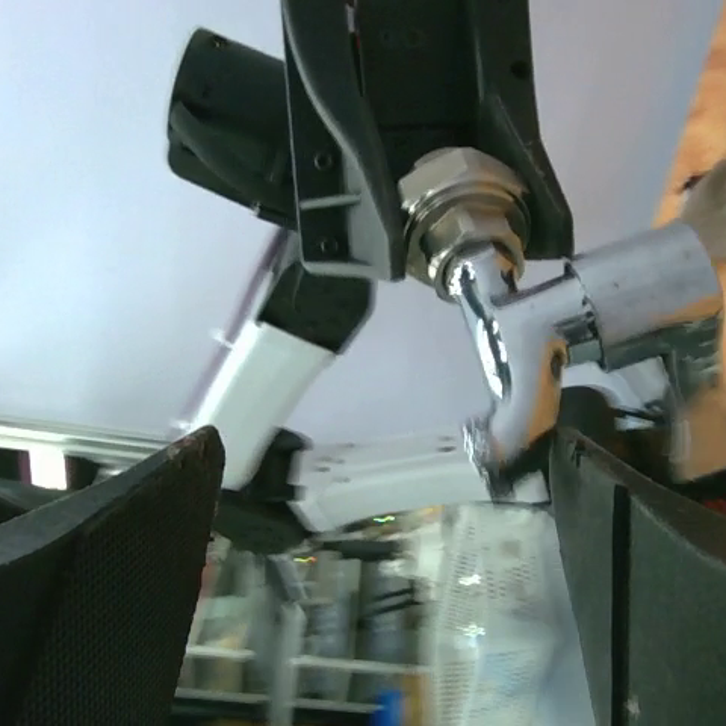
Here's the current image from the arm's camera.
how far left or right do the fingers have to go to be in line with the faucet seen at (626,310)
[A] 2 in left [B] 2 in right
B
